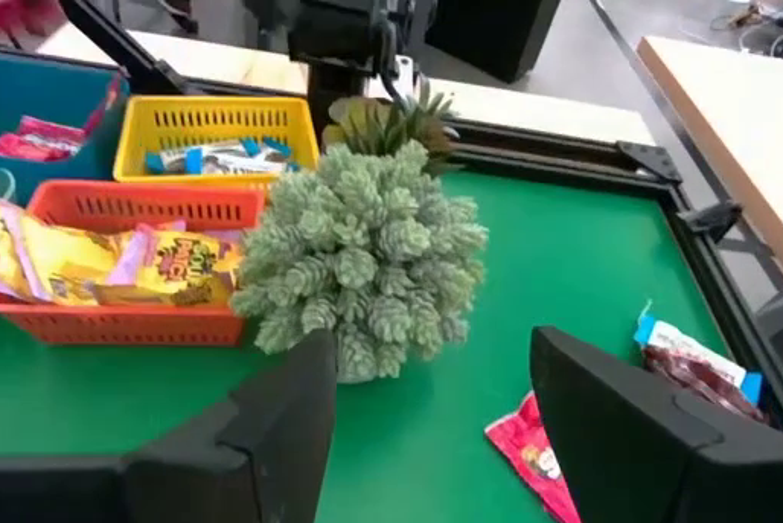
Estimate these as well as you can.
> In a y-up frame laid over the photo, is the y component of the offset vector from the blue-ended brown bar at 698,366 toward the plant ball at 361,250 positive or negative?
Positive
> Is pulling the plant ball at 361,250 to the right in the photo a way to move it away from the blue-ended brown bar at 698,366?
No
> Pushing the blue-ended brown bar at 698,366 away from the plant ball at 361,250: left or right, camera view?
Right
